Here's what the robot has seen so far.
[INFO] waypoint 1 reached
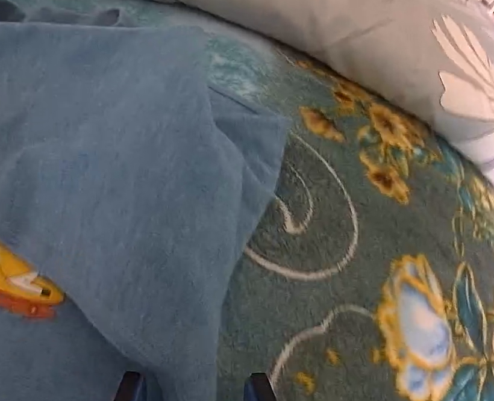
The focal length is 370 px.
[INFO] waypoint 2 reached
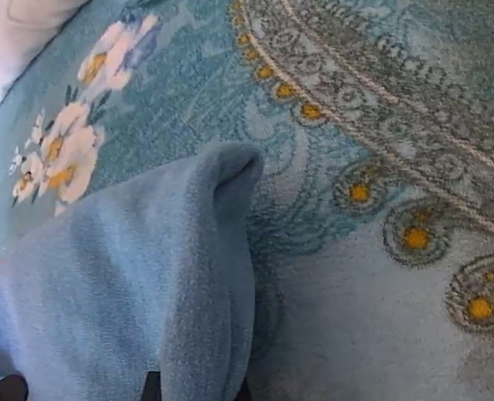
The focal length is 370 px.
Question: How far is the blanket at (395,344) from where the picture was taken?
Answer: ~10.0 cm.

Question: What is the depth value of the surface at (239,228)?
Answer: ~11.7 cm.

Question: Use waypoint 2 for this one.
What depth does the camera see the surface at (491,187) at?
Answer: ~9.6 cm.

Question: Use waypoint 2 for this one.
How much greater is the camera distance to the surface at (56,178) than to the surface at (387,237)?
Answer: ~15.0 cm.

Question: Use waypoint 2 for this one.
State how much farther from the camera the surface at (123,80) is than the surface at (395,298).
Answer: ~12.9 cm.

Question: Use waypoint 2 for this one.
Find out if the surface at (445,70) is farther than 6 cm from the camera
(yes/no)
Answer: Yes.

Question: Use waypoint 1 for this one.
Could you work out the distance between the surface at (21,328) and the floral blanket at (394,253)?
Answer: ~20.6 cm.

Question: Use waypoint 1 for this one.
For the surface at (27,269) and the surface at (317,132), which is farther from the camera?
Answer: The surface at (317,132).

